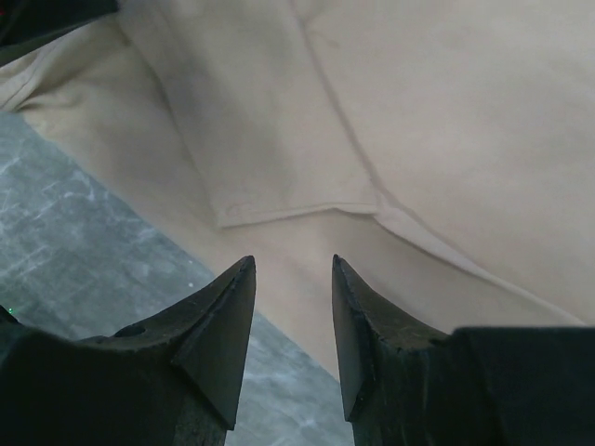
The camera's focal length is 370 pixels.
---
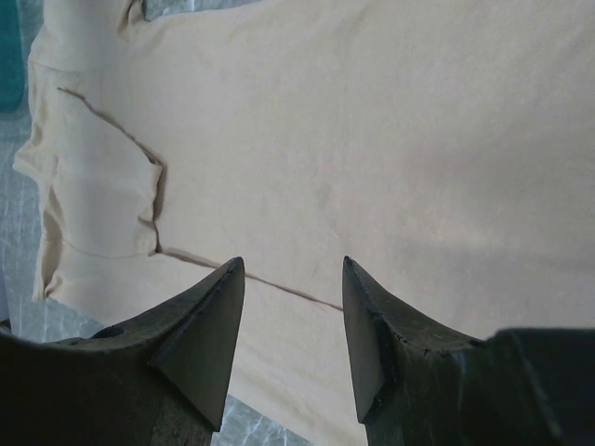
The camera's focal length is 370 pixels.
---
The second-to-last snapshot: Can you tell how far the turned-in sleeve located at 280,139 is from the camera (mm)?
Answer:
roughly 224 mm
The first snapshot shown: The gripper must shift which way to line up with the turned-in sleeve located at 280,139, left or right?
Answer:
left
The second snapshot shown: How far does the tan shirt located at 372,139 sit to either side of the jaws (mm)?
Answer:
right by 47 mm
